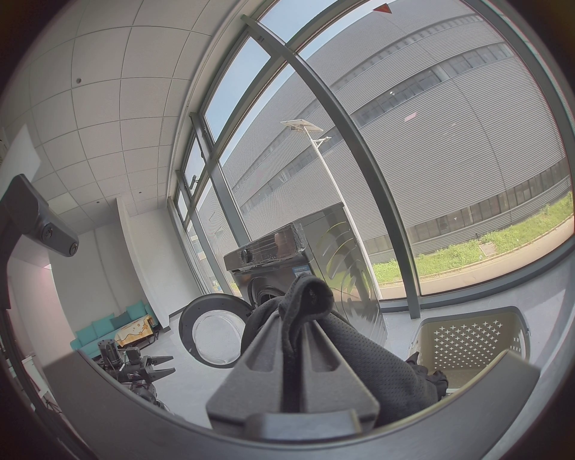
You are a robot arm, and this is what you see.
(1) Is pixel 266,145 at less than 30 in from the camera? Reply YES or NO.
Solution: NO.
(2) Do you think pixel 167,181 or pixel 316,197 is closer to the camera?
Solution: Pixel 316,197.
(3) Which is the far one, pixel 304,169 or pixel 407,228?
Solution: Pixel 304,169.
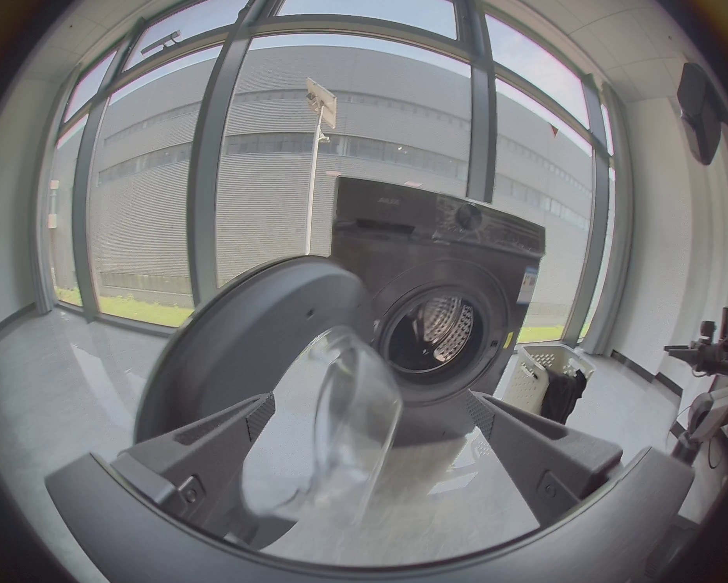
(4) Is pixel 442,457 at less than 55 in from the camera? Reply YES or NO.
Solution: YES.
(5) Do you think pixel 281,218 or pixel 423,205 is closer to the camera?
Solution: Pixel 423,205.
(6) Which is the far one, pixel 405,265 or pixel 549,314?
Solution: Pixel 549,314.
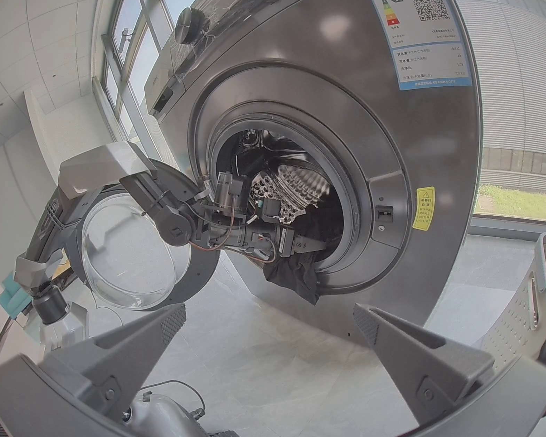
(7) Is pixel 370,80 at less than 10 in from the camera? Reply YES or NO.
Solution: YES.
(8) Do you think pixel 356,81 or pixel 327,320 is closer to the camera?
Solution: Pixel 356,81.
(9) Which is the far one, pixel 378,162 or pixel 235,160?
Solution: Pixel 235,160.
